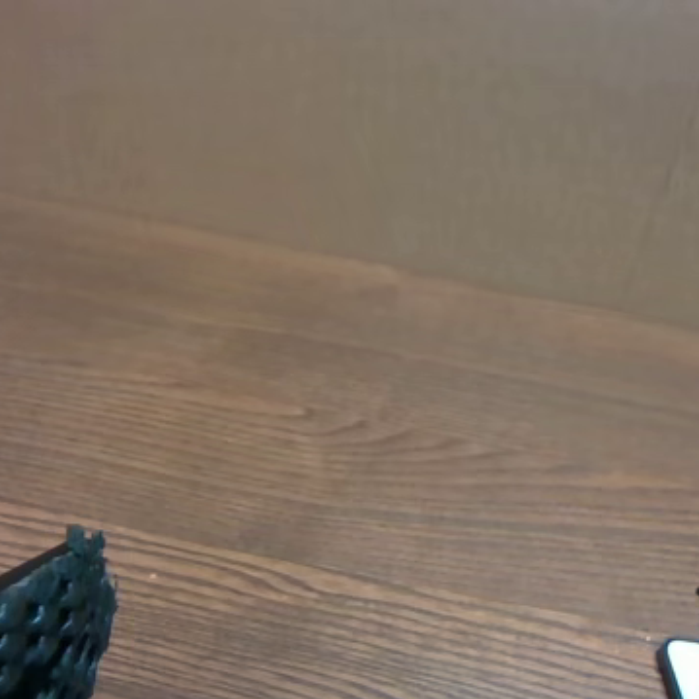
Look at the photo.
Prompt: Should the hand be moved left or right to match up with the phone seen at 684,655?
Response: Right

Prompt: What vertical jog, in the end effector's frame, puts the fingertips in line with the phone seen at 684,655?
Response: 177 millimeters down

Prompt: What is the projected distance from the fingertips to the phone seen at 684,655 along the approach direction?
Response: 125 millimeters

